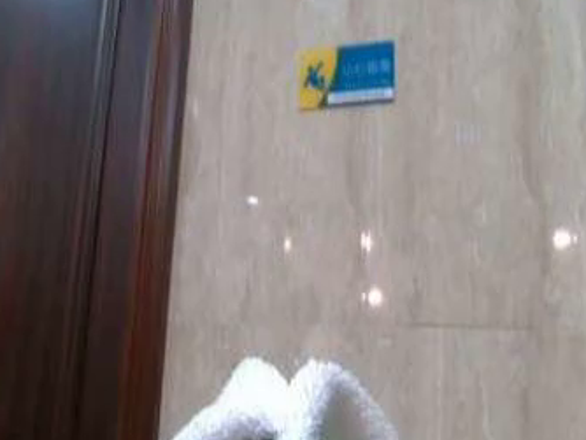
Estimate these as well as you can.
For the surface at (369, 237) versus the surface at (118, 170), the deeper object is the surface at (118, 170).
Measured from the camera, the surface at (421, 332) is 64cm away.
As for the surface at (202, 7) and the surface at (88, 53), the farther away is the surface at (88, 53).
